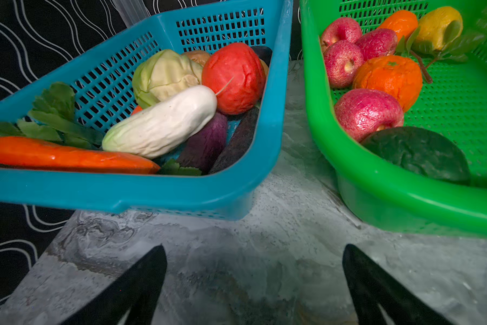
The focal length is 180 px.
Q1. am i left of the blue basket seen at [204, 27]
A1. nope

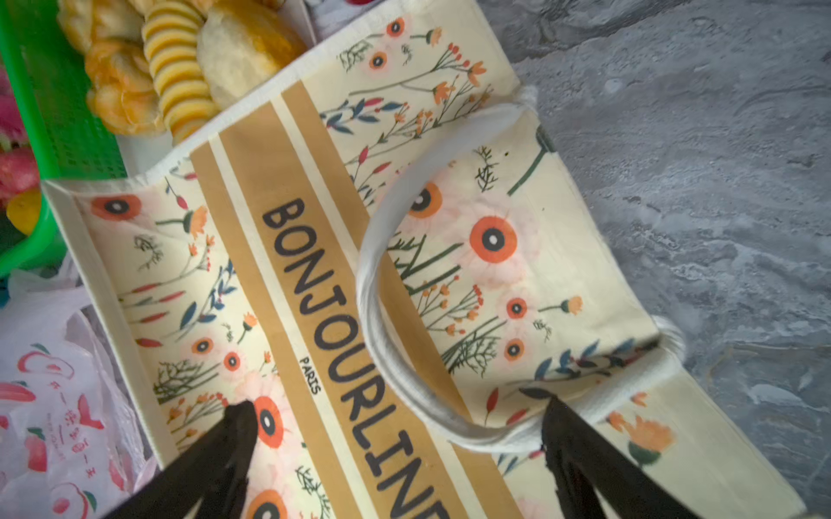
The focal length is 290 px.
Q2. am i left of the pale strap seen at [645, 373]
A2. yep

